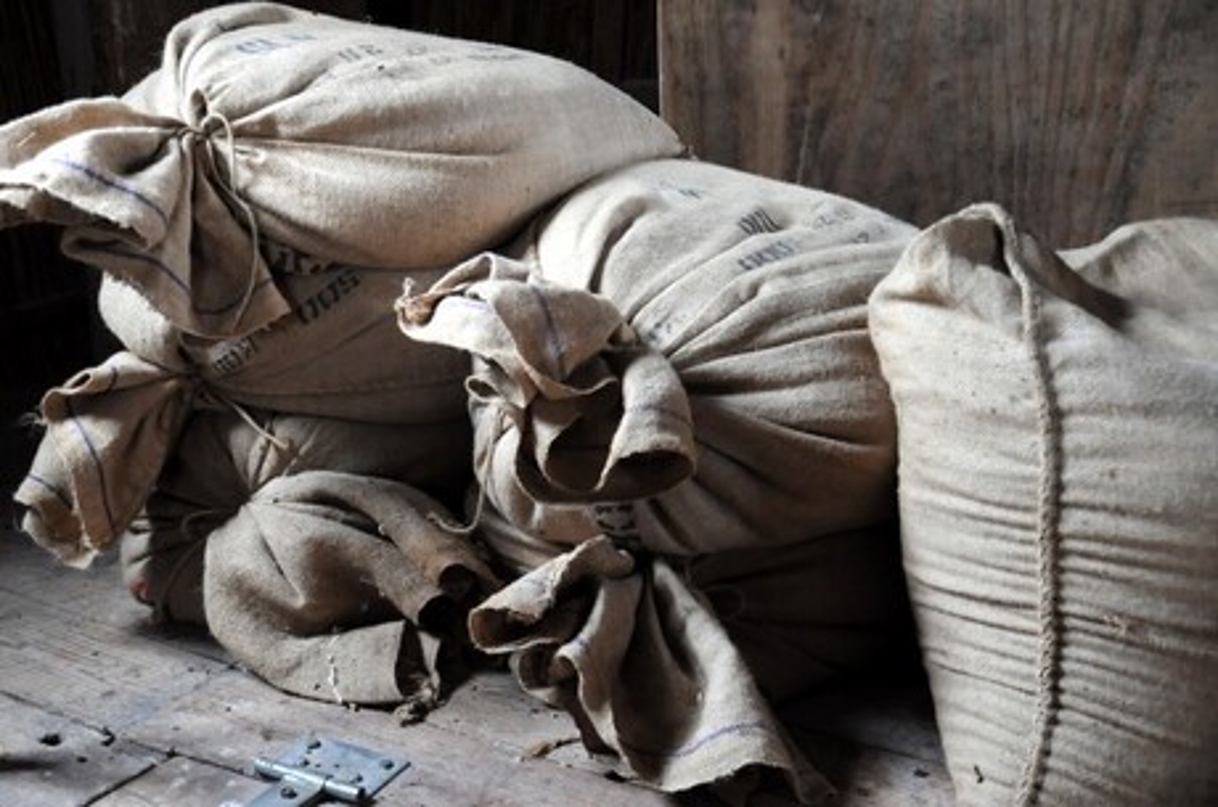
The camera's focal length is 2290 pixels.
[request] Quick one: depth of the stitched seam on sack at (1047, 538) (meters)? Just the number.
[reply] 2.30
